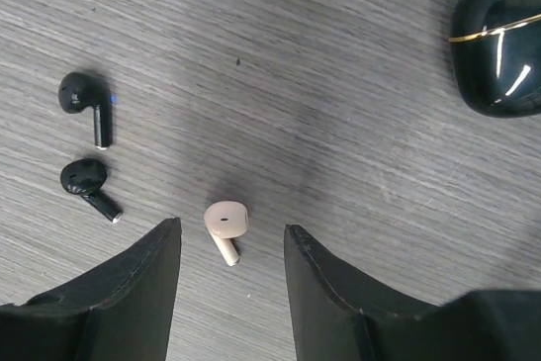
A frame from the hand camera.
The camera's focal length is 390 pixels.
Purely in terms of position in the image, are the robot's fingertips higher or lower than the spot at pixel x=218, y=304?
higher
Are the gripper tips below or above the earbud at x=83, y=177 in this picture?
below
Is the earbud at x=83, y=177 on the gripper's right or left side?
left
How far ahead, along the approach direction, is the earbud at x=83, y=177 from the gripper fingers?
2.2cm
